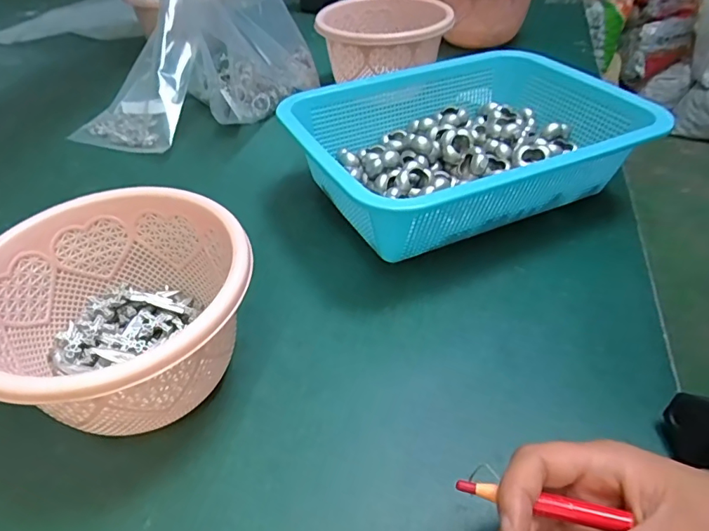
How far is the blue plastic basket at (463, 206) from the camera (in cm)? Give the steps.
Edge pixels: (343, 217), (666, 109)
True size ≈ 28.9 cm
Size in pixels = √((666 − 343)² + (217 − 109)²) = 341 px
Focal length ≈ 490 px
Distance from the camera = focal length × true size ÷ size in pixels = 490 × 28.9 ÷ 341 = 41.5 cm
